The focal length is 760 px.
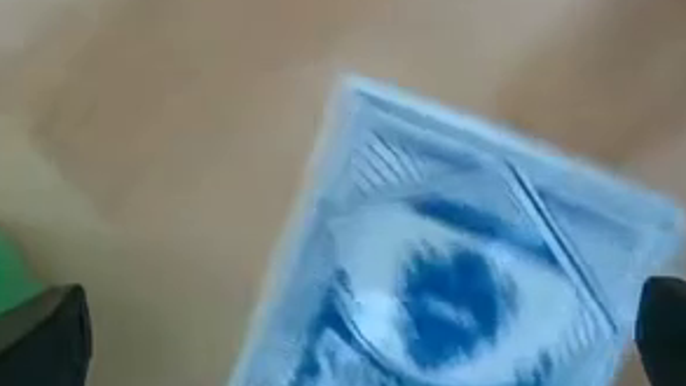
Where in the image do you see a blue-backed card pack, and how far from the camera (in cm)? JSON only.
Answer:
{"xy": [436, 335], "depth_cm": 14.5}

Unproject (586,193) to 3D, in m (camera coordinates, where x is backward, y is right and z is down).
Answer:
(-0.138, 0.043, 0.000)

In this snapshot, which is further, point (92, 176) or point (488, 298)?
point (92, 176)

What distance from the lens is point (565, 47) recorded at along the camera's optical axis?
0.494 ft

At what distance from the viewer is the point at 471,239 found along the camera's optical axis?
0.462ft

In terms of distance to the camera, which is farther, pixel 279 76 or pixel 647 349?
pixel 279 76

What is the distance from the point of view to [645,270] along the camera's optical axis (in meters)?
0.14

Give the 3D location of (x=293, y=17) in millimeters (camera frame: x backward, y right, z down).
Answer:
(-153, -10, -35)

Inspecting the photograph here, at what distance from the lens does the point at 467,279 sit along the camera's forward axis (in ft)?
0.47

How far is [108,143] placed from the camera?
0.16m

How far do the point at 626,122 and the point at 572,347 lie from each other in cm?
4.5

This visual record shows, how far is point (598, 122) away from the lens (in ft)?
0.50

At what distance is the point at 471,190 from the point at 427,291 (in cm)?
2.1

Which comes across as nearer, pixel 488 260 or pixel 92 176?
pixel 488 260

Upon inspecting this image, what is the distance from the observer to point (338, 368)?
0.484 ft

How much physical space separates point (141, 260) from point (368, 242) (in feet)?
0.18

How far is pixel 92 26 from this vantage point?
15.7 centimetres

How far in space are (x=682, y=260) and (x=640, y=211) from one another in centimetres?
2.7
